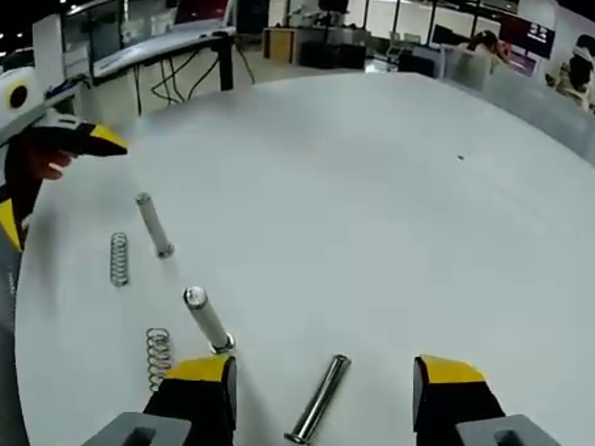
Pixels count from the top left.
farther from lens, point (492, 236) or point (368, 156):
point (368, 156)
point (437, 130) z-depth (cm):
44.4
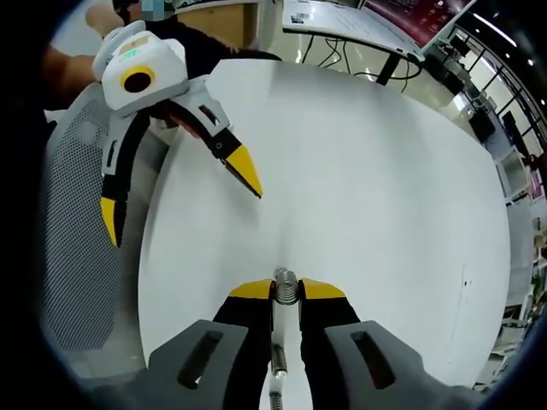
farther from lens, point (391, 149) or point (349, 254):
point (391, 149)
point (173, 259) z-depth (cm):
18.7
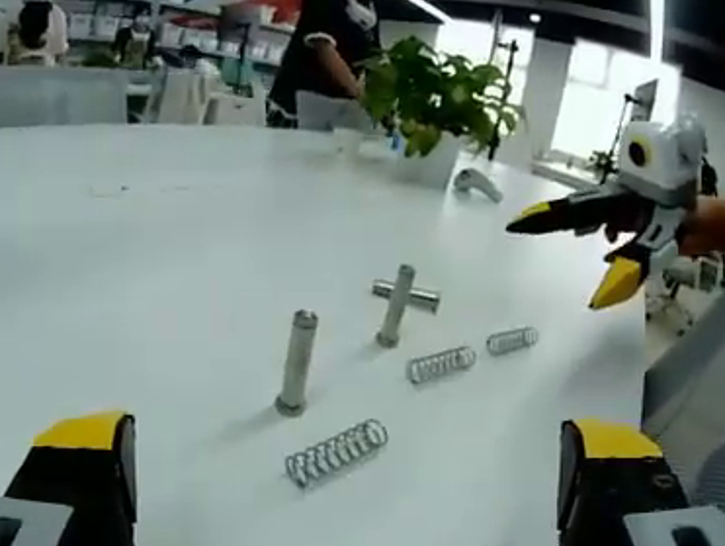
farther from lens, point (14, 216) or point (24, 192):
point (24, 192)
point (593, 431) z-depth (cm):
9.3
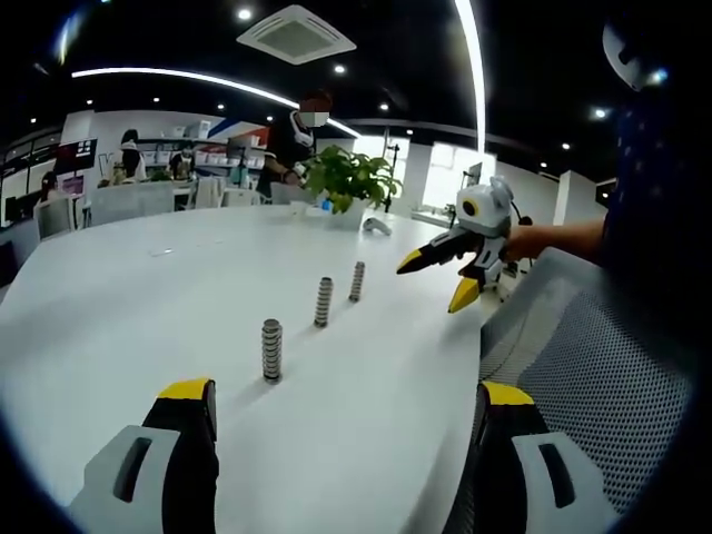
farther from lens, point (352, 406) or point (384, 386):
point (384, 386)
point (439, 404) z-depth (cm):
18.0
